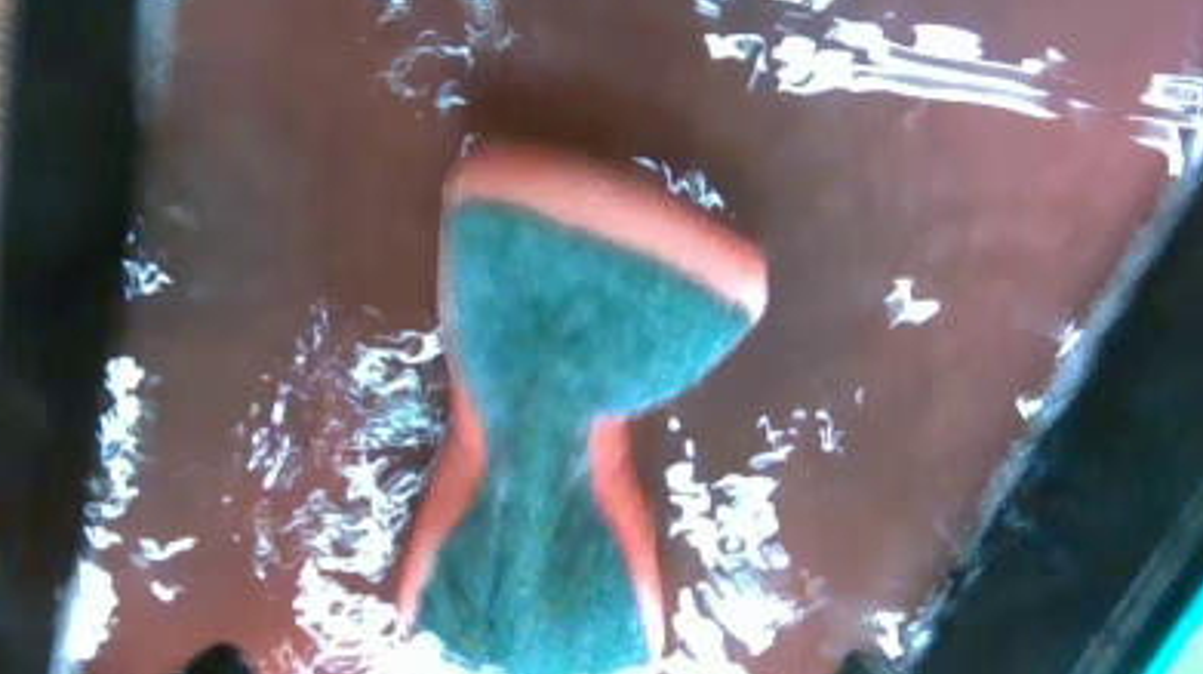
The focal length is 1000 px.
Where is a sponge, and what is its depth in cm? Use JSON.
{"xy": [570, 407], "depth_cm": 16.0}
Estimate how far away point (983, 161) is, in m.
0.167
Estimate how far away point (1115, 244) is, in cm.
17.0
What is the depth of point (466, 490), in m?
0.175
